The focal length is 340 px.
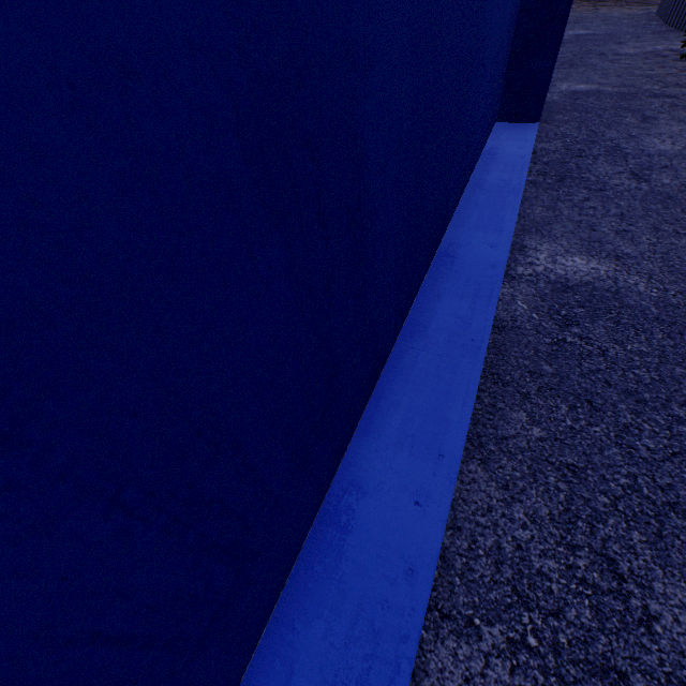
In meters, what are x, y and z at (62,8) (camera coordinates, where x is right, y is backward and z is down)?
(-0.26, -0.32, -0.31)

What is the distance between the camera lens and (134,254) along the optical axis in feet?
1.45

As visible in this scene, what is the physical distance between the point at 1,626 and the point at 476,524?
1.44 m

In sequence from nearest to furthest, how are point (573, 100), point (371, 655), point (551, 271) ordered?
point (371, 655), point (551, 271), point (573, 100)

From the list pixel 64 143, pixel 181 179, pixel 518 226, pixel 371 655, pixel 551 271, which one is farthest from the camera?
pixel 518 226

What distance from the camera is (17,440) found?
0.37 meters

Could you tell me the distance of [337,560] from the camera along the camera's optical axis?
134 cm

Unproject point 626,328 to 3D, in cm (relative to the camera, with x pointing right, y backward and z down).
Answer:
(166, -201, -8)

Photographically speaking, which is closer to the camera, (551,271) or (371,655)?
(371,655)

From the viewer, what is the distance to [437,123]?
5.59 ft

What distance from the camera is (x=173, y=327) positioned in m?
0.53

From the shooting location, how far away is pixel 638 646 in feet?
3.69

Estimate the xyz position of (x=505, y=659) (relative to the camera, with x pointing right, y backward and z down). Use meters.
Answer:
(0.54, -1.14, 1.05)

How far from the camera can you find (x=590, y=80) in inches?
210

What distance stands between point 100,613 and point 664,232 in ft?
12.1

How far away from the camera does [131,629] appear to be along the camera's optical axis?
603mm

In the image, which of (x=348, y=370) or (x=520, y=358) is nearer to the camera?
(x=348, y=370)

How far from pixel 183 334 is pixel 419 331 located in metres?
1.71

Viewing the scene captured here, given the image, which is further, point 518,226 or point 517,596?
point 518,226

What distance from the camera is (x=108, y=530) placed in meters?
0.51

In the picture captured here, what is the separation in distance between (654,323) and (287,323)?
2.29m

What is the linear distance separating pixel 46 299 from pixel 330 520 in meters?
1.35

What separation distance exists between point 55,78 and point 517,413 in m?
1.91
